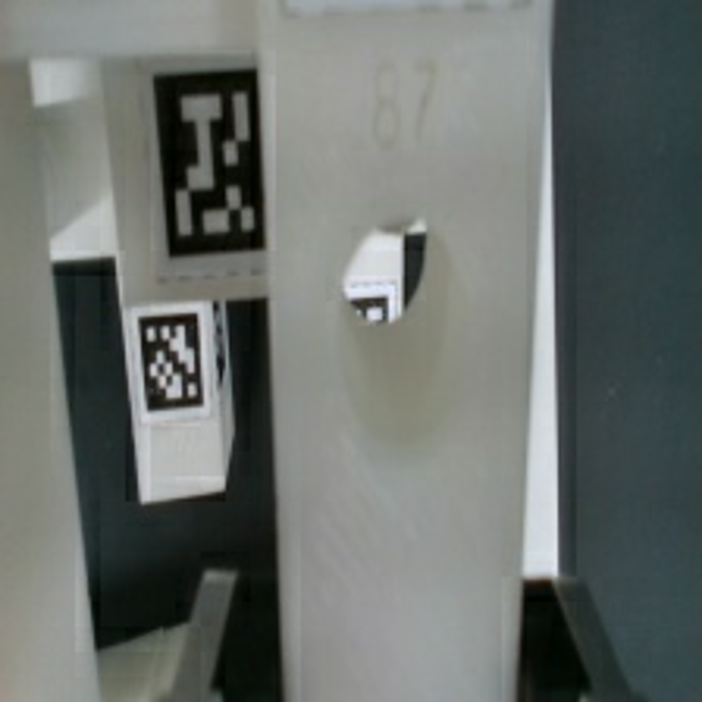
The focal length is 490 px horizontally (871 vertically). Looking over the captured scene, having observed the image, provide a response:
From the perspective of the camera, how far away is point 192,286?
0.355 feet

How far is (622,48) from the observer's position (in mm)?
197

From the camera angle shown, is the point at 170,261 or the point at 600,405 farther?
the point at 600,405

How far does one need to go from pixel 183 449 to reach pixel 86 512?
64 mm

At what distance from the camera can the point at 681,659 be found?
0.818 feet

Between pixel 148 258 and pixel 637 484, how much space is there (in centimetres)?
22.0

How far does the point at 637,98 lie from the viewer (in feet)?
0.66

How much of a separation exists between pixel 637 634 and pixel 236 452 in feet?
0.66

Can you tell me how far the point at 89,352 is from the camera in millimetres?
204

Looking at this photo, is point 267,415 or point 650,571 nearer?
point 267,415

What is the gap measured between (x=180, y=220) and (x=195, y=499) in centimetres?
12.7

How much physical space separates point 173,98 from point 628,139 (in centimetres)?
18.0

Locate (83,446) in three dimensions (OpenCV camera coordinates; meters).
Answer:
(-0.115, 0.024, 0.210)

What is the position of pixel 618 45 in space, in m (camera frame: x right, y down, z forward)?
(0.104, -0.067, 0.197)

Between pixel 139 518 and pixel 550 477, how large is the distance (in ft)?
0.57

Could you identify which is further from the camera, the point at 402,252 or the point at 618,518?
the point at 618,518

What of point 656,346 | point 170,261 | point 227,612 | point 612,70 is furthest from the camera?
point 656,346

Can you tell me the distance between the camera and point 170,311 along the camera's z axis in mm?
176

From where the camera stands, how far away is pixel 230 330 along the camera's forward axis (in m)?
0.21

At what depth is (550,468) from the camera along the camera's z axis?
7.73 inches

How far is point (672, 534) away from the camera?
23.6 cm

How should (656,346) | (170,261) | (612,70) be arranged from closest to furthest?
1. (170,261)
2. (612,70)
3. (656,346)

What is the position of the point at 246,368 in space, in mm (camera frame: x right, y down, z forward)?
(-47, 5, 209)
